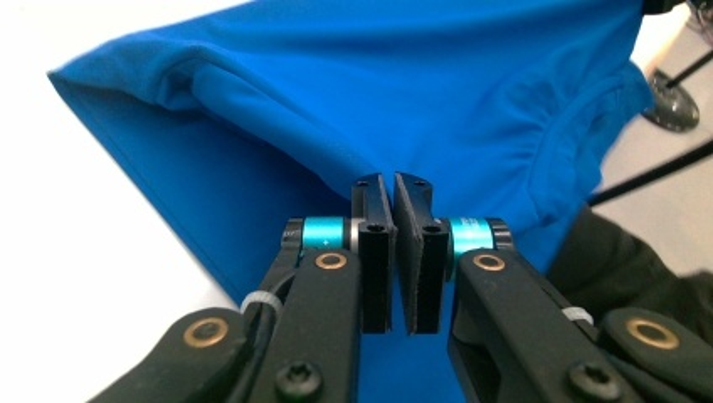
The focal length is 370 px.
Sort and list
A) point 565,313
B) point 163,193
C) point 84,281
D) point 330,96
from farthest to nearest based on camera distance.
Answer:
point 330,96
point 163,193
point 84,281
point 565,313

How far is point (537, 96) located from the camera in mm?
206

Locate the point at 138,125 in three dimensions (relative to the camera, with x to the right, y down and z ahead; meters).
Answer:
(-0.096, -0.034, 0.160)

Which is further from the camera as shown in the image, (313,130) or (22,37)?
(22,37)

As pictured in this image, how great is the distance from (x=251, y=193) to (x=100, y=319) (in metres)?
0.070

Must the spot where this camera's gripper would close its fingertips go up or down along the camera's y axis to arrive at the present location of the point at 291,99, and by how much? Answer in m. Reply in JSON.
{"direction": "up", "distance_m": 0.045}

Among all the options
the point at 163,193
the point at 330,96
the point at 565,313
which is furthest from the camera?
the point at 330,96

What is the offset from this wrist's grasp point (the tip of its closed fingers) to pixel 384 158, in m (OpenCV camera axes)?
(0.003, -0.022, 0.058)

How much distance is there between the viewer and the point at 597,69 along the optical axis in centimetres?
23.2

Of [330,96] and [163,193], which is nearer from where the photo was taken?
[163,193]

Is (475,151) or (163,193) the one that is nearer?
(163,193)

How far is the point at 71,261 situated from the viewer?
13.2cm

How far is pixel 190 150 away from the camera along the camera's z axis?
0.525 ft

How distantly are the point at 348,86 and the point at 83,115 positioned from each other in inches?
4.73

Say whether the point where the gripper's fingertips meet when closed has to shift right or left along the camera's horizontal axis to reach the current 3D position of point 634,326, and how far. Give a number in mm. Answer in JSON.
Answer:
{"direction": "right", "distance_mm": 35}

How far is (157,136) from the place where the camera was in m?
0.159

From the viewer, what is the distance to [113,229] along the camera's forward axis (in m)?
0.140

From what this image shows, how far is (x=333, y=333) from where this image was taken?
0.182 ft

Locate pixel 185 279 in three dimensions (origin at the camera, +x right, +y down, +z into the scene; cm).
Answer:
(-6.5, 3.0, 13.9)

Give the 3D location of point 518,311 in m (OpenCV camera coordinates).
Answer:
(0.027, 0.018, 0.060)

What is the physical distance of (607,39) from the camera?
0.242 metres

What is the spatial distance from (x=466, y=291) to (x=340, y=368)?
3.3 cm

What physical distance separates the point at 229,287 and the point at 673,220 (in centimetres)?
156.4

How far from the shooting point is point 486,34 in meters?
0.219

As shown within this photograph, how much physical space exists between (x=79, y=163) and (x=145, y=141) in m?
0.026

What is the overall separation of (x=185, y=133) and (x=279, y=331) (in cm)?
13.5

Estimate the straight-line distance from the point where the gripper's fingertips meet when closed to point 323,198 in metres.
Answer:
0.058
